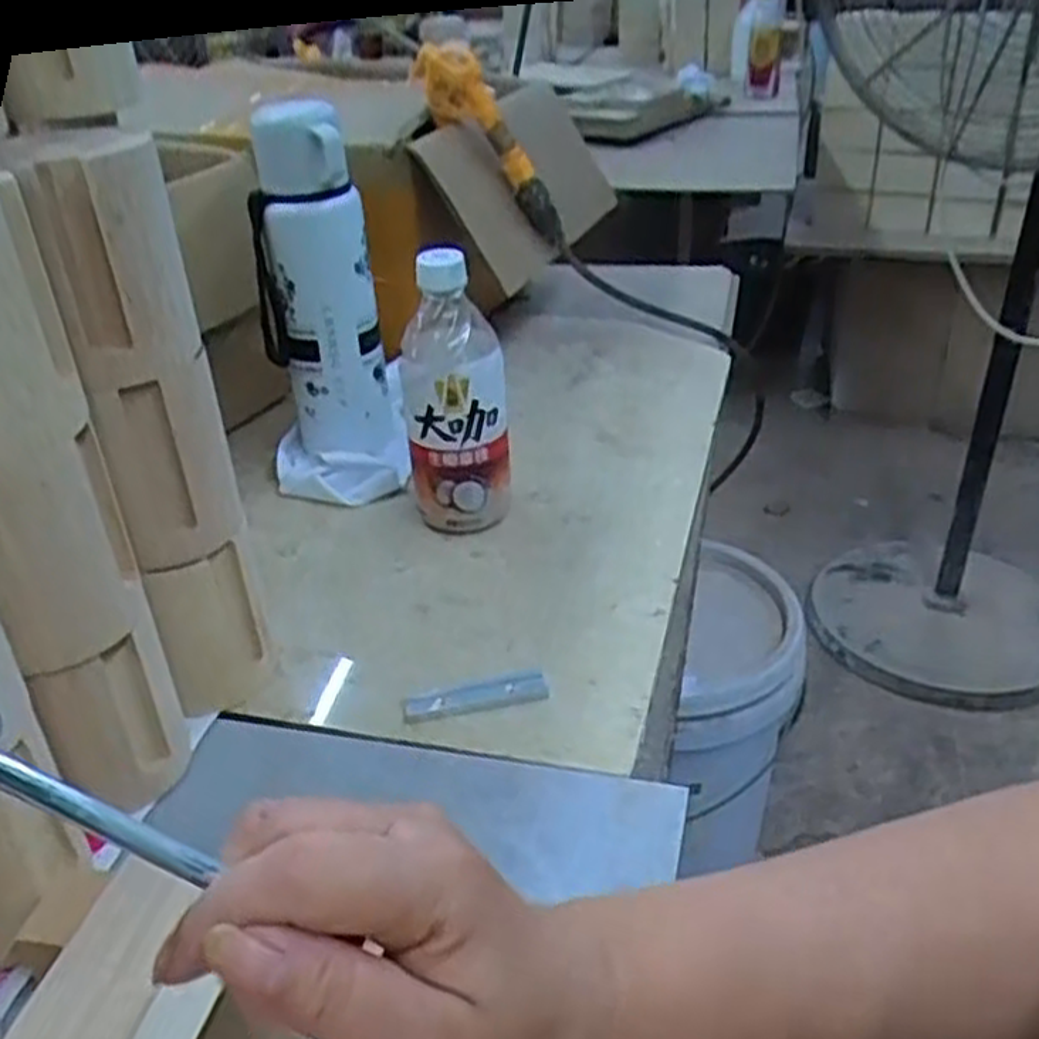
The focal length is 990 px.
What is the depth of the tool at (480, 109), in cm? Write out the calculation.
Edge pixels: (447, 42), (558, 251)
True size across the view ≈ 19.7 cm
Size in pixels = √((558 - 447)² + (251 - 42)²) = 237 px
Depth = focal length · true size / size in pixels = 990 · 19.7 / 237 = 82.3 cm
